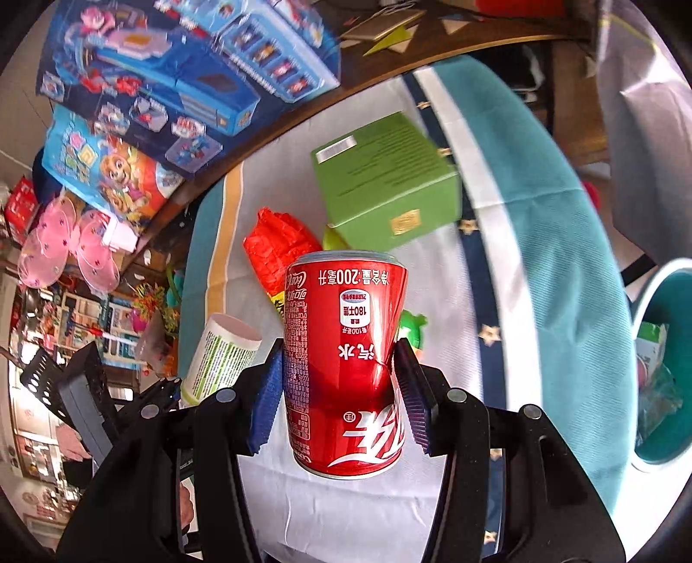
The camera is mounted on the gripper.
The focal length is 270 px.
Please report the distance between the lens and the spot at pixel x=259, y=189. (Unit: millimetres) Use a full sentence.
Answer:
Judging by eye, the spot at pixel x=259, y=189 is 389 millimeters from the camera.
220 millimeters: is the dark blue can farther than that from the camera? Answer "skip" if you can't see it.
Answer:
skip
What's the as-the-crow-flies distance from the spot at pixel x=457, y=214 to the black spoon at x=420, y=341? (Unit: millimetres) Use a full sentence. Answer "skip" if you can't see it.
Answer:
skip
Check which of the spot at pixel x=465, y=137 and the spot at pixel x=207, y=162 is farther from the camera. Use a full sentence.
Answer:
Of the spot at pixel x=465, y=137 and the spot at pixel x=207, y=162, the camera is farther from the spot at pixel x=207, y=162.
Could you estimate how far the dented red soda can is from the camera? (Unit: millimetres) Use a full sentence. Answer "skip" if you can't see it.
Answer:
The distance between the camera and the dented red soda can comes out to 94 millimeters.
